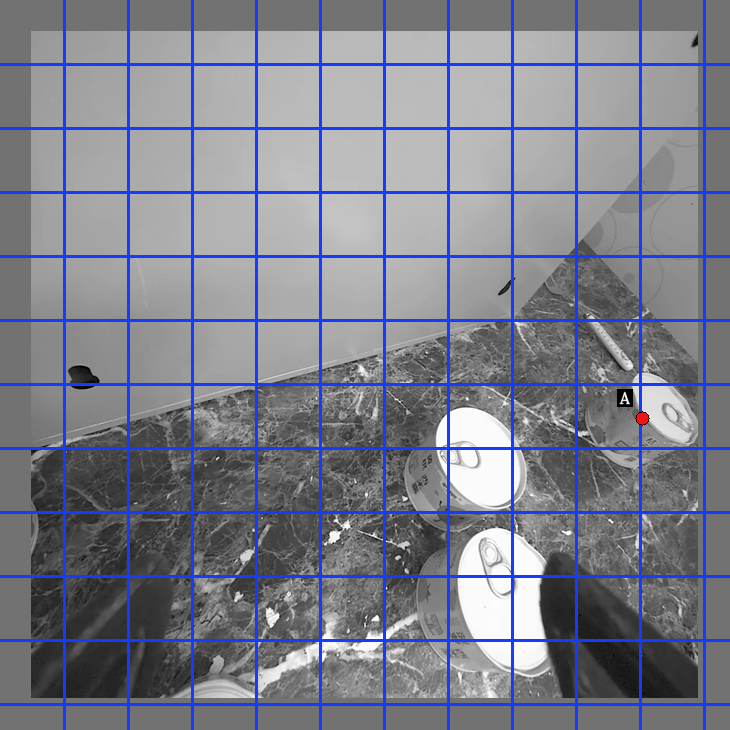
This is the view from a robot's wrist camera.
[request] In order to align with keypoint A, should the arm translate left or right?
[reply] Right.
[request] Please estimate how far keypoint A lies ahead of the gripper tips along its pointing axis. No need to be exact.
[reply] 236 mm.
